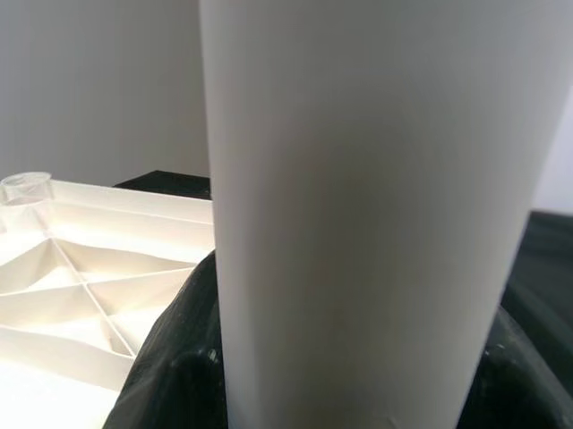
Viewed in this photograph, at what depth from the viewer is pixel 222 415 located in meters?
0.06

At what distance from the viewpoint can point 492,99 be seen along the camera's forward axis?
4.7cm

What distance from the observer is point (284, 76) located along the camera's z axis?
0.156ft

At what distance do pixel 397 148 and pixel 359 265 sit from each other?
1.8cm

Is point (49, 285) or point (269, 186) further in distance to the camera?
point (49, 285)

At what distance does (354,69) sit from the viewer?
4.5 centimetres

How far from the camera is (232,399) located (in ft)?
0.20

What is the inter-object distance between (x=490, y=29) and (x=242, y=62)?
3.2cm

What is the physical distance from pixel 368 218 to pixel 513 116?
2.4 centimetres

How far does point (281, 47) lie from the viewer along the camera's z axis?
0.05 metres

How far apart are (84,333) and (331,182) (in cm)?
28.1

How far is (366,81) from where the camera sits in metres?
0.05

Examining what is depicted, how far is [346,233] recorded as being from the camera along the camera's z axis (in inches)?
2.09

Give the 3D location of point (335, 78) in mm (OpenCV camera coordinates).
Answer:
(6, -17, 46)

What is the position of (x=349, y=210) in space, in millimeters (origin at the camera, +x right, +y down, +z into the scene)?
(9, 0, 52)

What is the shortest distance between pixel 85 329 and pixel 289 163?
0.924 feet

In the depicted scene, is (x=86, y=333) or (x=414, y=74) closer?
(x=414, y=74)

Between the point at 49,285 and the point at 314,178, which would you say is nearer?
the point at 314,178

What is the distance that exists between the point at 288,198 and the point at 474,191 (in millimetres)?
27

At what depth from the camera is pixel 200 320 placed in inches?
2.44

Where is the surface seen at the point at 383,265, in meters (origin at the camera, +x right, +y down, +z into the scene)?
(0.015, 0.008, 0.055)
